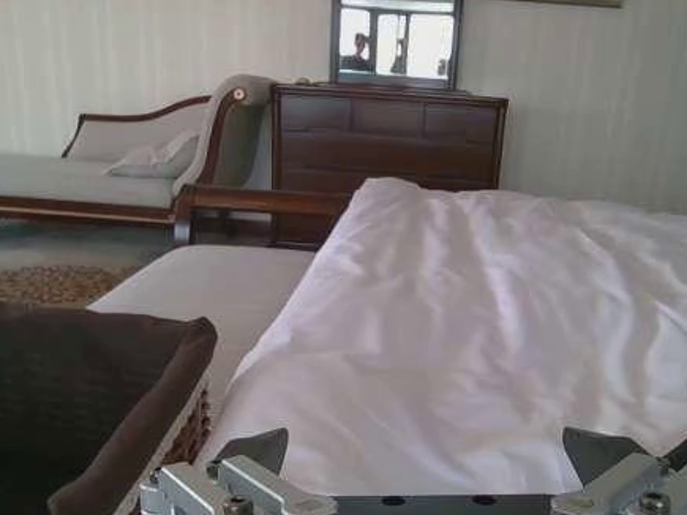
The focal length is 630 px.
Q1. Determine the distance from point (33, 460) to point (375, 152). Report lengths in meters. A rough figure will do.
A1. 2.6 m.

Q2. Say which is more distant from the camera: point (262, 394) or point (223, 32).
A2. Point (223, 32).

Q3. Where along the depth axis is point (33, 460), counting from the camera (meters)? A rough figure will do.
A3. 0.6 m.

Q4. Please report the distance between the lens and point (683, 3). Report lengths in meters. A rough figure will do.
A4. 3.2 m.

Q5. Tell me the distance between the camera and point (375, 152). Report lengths in meters. A rough figure will do.
A5. 3.0 m.

Q6. Point (645, 436) and point (654, 191): which of them is farther from the lens?
A6. Point (654, 191).

